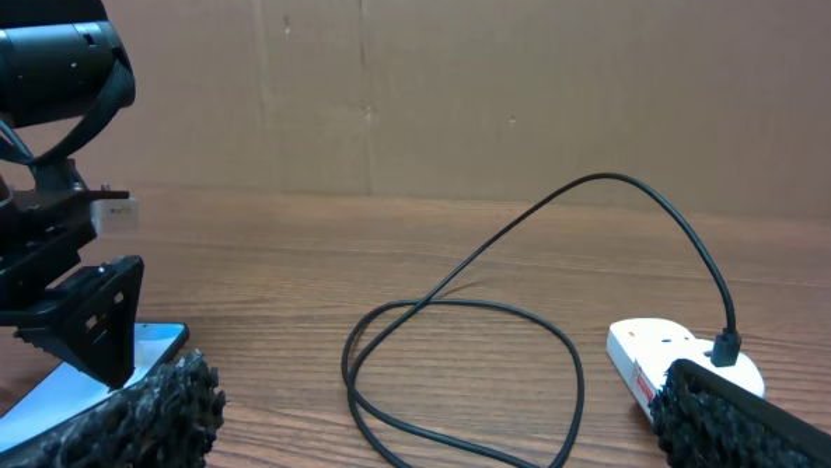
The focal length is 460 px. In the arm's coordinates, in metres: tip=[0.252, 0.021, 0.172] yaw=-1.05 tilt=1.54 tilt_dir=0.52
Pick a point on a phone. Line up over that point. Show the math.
Phone: pixel (66, 393)
Spot straight below the gripper: below the picture
Offset right in the picture ≈ -0.262 m
Offset up in the picture ≈ 0.155 m
Picture right, in the arm's axes = (cos(yaw), sin(yaw)) = (cos(-1.05), sin(-1.05)) = (0.498, -0.867)
Picture up, in the arm's axes = (-sin(yaw), cos(yaw)) = (0.867, 0.498)
Move = offset right × picture right + offset up × picture up = -0.262 × (0.498, -0.867) + 0.155 × (0.867, 0.498) = (0.004, 0.304) m
Goal = tip + move = (0.252, 0.021) + (0.004, 0.304) = (0.256, 0.325) m
Distance to move = √(0.004² + 0.304²) = 0.304 m
Lined up before the move (within 0.02 m)? 0.304 ≥ 0.02, so no
